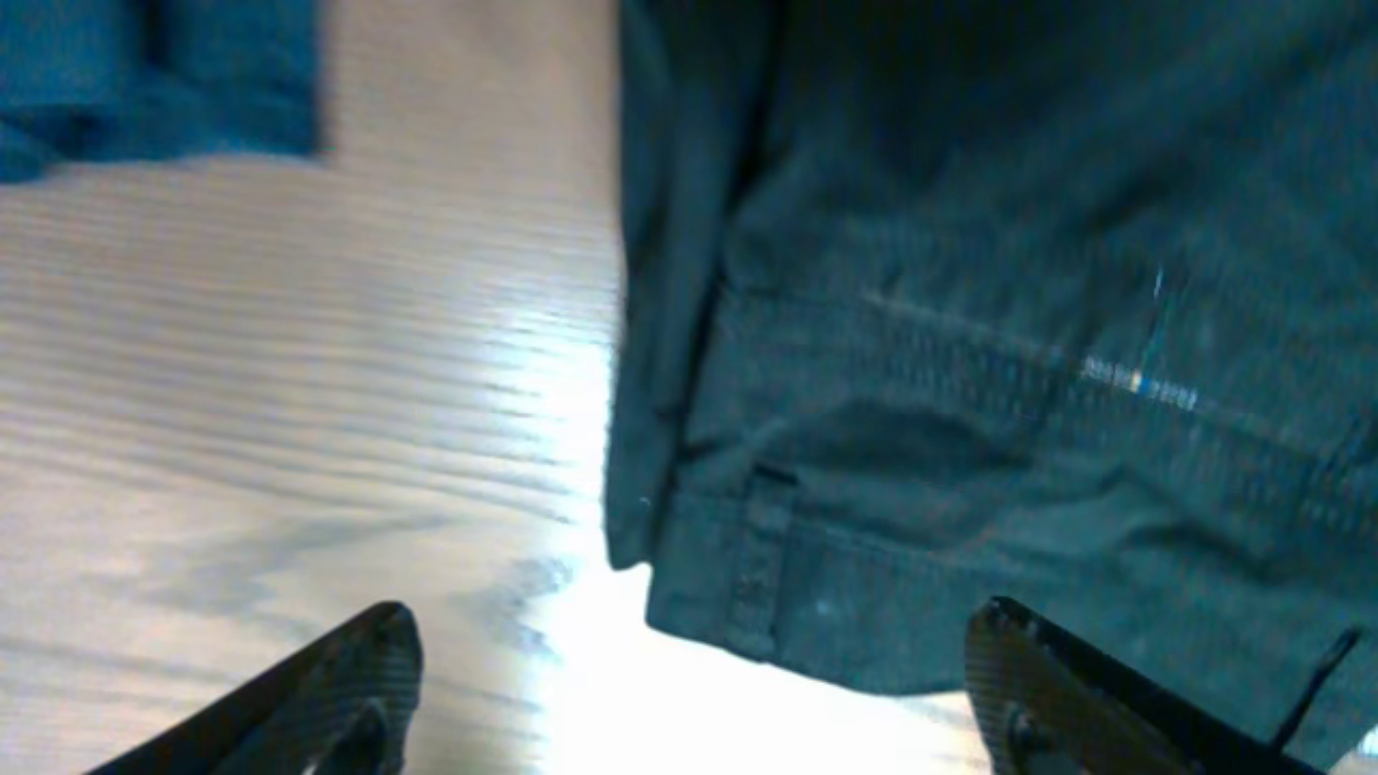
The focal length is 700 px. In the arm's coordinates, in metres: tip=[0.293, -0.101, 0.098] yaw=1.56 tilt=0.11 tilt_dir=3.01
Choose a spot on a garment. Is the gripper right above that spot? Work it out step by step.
Garment: pixel (997, 369)
Where the gripper would land: (685, 380)
Error right in the picture ≈ 0.085 m
Error up in the picture ≈ 0.006 m
Picture right, in the arm's axes = (cos(yaw), sin(yaw)) = (cos(1.56), sin(1.56)) = (0.011, 1.000)
Picture up, in the arm's axes = (-sin(yaw), cos(yaw)) = (-1.000, 0.011)
Move = error right × picture right + error up × picture up = 0.085 × (0.011, 1.000) + 0.006 × (-1.000, 0.011) = (-0.005, 0.085) m
New position = tip + move = (0.293, -0.101) + (-0.005, 0.085) = (0.288, -0.016) m
Length of the move = √((-0.005)² + 0.085²) = 0.085 m
Lined up (within 0.02 m)? 0.085 ≥ 0.02, so no
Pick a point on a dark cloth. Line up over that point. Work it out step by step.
Dark cloth: pixel (141, 78)
Where the gripper would land: (685, 380)
Error right in the picture ≈ -0.120 m
Error up in the picture ≈ 0.075 m
Picture right, in the arm's axes = (cos(yaw), sin(yaw)) = (cos(1.56), sin(1.56)) = (0.011, 1.000)
Picture up, in the arm's axes = (-sin(yaw), cos(yaw)) = (-1.000, 0.011)
Move = error right × picture right + error up × picture up = -0.120 × (0.011, 1.000) + 0.075 × (-1.000, 0.011) = (-0.076, -0.119) m
New position = tip + move = (0.293, -0.101) + (-0.076, -0.119) = (0.217, -0.220) m
Length of the move = √((-0.076)² + (-0.119)²) = 0.141 m
Lined up before moving (within 0.02 m)? 0.141 ≥ 0.02, so no
